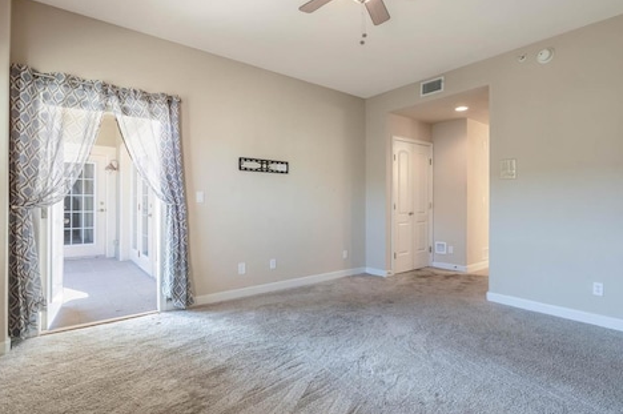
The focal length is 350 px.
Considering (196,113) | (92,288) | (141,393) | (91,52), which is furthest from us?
(92,288)

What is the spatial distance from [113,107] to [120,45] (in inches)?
24.7

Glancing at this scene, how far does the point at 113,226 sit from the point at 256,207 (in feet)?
14.0

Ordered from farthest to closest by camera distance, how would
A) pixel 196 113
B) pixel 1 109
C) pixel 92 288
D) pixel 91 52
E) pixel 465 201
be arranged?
pixel 465 201
pixel 92 288
pixel 196 113
pixel 91 52
pixel 1 109

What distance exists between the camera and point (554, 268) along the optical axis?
348 cm

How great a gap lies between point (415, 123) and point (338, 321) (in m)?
3.81

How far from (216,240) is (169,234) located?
0.53 meters

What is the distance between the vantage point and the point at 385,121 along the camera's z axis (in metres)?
5.35

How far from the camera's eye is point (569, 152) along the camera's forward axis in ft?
11.0

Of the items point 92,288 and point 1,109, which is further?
point 92,288

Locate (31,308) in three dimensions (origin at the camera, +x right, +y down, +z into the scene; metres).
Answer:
(-2.30, 0.83, 3.01)

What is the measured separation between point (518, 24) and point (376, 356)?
327cm

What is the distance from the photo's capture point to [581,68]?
3251mm

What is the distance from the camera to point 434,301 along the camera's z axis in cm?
400

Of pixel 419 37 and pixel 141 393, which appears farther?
pixel 419 37

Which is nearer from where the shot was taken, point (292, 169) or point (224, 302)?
point (224, 302)

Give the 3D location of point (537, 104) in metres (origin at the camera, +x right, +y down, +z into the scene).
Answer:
(2.40, -1.09, 3.57)

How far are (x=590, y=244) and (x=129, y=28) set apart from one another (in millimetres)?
4955

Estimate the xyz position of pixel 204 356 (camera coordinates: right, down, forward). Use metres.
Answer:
(-0.80, 1.12, 2.68)

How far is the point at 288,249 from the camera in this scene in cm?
470

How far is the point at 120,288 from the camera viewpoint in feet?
15.4

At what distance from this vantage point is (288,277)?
4699 mm

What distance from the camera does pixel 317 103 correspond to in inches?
197
